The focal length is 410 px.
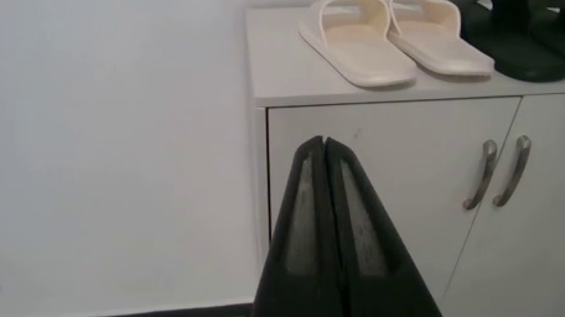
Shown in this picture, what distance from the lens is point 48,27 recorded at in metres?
0.529

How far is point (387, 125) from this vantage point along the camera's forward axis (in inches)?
13.85

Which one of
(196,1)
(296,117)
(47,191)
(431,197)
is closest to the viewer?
(296,117)

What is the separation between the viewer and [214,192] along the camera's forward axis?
27.46 inches

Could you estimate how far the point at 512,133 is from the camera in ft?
1.245

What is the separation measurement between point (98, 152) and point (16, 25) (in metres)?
0.204

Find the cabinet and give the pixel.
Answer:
(379, 176)

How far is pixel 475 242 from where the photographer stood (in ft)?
1.530

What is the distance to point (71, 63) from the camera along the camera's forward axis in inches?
21.91

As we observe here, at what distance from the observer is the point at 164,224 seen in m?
0.726

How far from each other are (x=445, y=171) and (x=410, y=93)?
10.2cm

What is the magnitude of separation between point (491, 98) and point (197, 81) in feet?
1.288

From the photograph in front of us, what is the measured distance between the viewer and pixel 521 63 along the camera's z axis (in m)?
0.361

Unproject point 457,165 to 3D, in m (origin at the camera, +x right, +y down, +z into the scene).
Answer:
(0.172, 0.007, 0.392)

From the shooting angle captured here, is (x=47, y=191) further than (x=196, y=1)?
Yes

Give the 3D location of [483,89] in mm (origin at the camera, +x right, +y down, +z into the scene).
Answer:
(176, -60, 348)

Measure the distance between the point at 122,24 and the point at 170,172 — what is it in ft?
0.787

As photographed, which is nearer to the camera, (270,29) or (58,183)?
(270,29)
